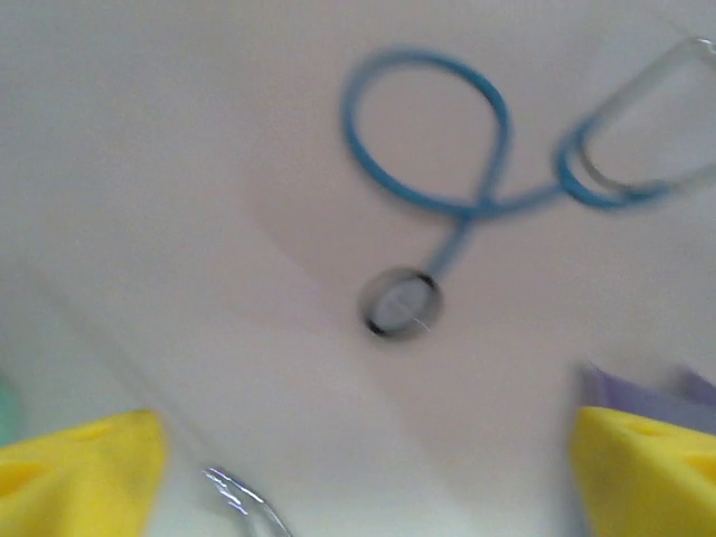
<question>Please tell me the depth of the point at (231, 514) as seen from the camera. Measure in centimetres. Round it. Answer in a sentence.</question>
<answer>The range from the camera to the point at (231, 514) is 22 centimetres.</answer>
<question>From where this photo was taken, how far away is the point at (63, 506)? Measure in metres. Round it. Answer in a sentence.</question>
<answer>Looking through the camera, the point at (63, 506) is about 0.07 metres away.</answer>
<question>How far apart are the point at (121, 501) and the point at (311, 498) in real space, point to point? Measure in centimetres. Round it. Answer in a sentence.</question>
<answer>The distance of the point at (121, 501) from the point at (311, 498) is about 16 centimetres.</answer>
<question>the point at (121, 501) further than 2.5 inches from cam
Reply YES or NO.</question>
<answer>YES</answer>
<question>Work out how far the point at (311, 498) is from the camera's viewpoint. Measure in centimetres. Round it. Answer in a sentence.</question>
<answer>In this image, the depth of the point at (311, 498) is roughly 23 centimetres.</answer>
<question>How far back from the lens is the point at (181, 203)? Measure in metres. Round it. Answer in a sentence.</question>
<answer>From where the picture was taken, the point at (181, 203) is about 0.29 metres away.</answer>
